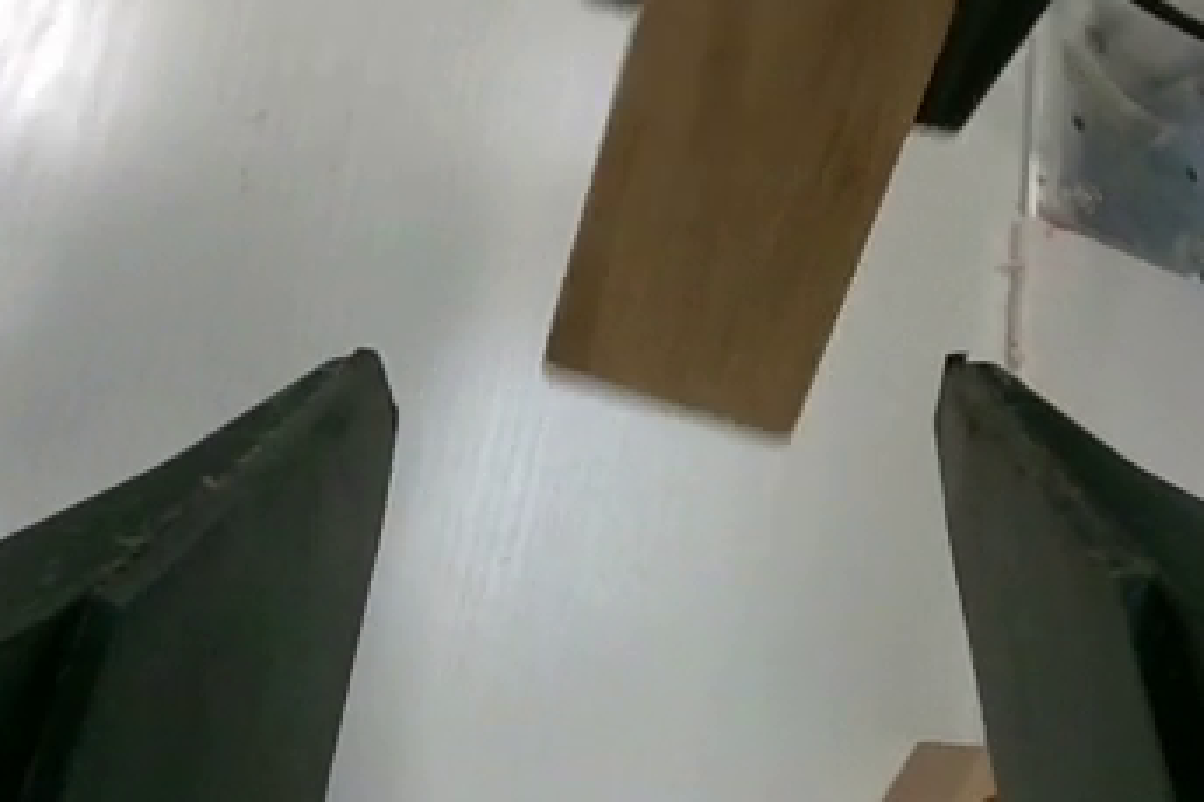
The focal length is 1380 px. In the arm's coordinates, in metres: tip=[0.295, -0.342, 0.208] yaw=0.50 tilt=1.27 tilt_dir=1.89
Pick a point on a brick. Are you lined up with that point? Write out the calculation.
Brick: pixel (757, 134)
Spot straight below the gripper: (641, 400)
Gap right in the picture ≈ 0.001 m
Gap up in the picture ≈ 0.023 m
Picture right, in the arm's axes = (cos(yaw), sin(yaw)) = (cos(0.50), sin(0.50)) = (0.878, 0.479)
Picture up, in the arm's axes = (-sin(yaw), cos(yaw)) = (-0.479, 0.878)
Move = gap right * picture right + gap up * picture up = 0.001 * (0.878, 0.479) + 0.023 * (-0.479, 0.878) = (-0.010, 0.021) m
Goal = tip + move = (0.295, -0.342) + (-0.010, 0.021) = (0.285, -0.321) m
Distance to move = sqrt((-0.010)^2 + 0.021^2) = 0.023 m
Lined up (within 0.02 m)? 0.023 >= 0.02, so no
